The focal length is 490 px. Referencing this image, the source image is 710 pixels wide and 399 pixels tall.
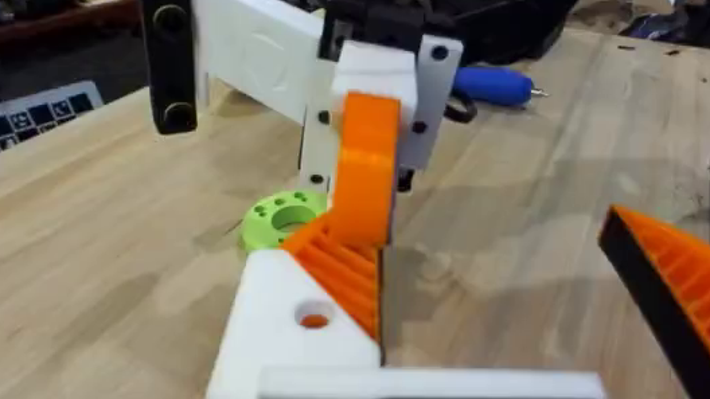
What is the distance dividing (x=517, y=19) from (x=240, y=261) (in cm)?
27.9

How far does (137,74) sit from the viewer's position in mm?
2983

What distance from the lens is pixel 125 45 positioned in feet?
11.175

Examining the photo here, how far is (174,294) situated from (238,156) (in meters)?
0.203

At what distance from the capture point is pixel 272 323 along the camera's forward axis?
0.127 m

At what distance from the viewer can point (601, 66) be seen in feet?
2.429

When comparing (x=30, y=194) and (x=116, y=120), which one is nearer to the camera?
(x=30, y=194)

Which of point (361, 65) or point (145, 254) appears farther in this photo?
point (145, 254)

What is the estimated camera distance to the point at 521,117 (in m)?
0.609

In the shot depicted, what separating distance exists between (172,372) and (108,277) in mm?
119

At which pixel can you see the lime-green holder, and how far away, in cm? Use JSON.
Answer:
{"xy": [281, 215], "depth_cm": 43.7}

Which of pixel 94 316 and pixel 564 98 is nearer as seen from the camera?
pixel 94 316

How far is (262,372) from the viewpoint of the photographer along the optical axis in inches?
4.23

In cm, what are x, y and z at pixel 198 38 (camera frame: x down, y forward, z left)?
(-9.7, 29.8, 9.4)

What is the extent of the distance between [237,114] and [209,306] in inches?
12.58

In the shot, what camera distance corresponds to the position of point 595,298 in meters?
0.370

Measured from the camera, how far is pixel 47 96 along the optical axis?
1399 mm

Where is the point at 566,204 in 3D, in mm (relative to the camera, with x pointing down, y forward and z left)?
(5, 465, -205)
